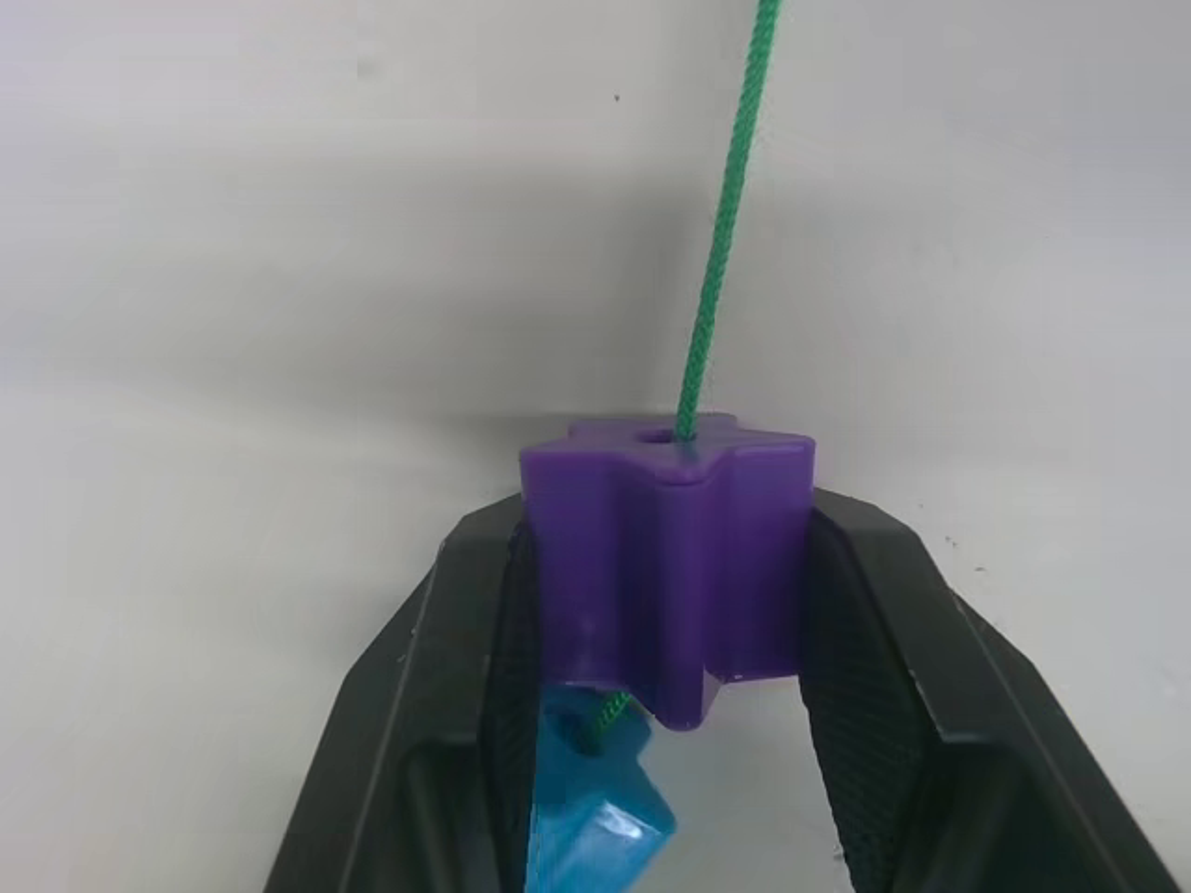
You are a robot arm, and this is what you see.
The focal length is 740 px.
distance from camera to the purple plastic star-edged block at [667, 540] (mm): 75
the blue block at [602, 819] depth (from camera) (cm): 9
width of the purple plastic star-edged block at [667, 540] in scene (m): 0.03
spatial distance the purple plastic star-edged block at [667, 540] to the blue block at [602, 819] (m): 0.04
